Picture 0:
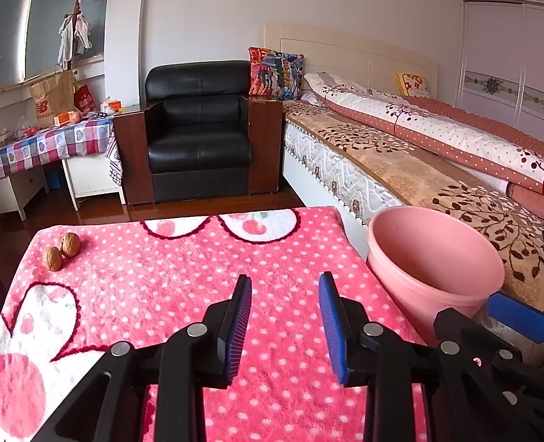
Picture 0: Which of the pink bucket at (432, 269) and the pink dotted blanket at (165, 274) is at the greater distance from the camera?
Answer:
pink bucket
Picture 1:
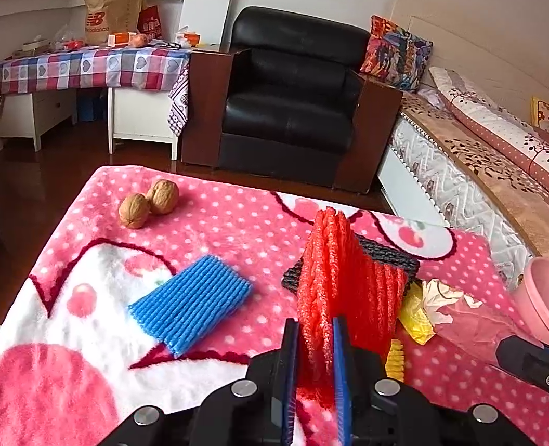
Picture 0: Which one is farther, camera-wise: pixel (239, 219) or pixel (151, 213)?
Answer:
pixel (151, 213)
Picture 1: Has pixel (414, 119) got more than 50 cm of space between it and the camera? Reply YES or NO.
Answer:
YES
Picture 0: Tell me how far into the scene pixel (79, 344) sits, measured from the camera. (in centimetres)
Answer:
20
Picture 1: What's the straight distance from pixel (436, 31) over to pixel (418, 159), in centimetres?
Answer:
110
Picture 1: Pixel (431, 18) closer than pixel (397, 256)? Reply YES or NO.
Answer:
NO
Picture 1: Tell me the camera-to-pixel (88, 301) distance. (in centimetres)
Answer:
22
